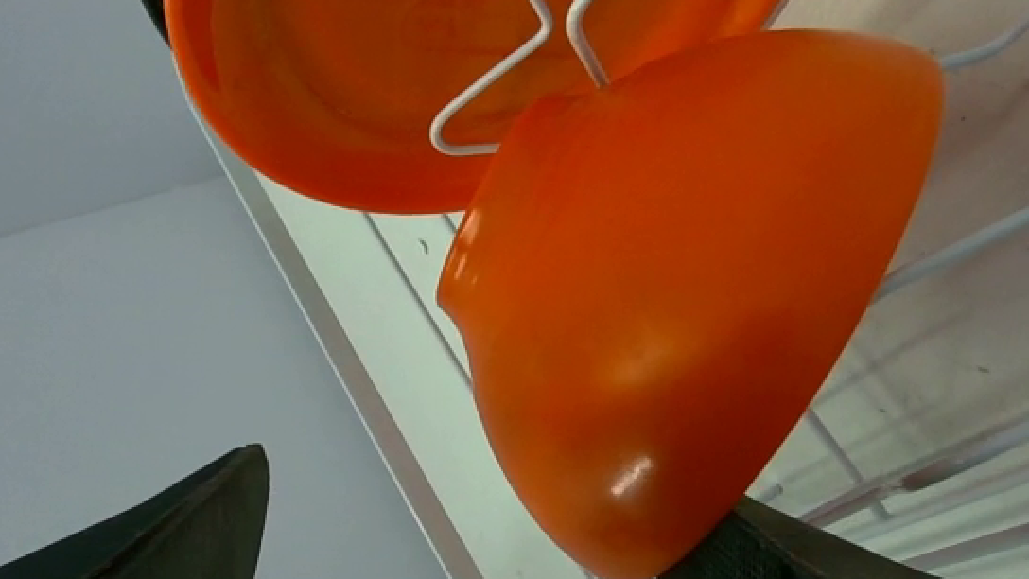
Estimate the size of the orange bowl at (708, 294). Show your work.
Real size ≈ 8.1 cm
Edges: (525, 505), (796, 31)
Size in the image = sqrt((796 - 525)^2 + (505 - 31)^2) = 546 px
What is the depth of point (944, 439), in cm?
19.9
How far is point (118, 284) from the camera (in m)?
0.70
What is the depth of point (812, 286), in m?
0.09
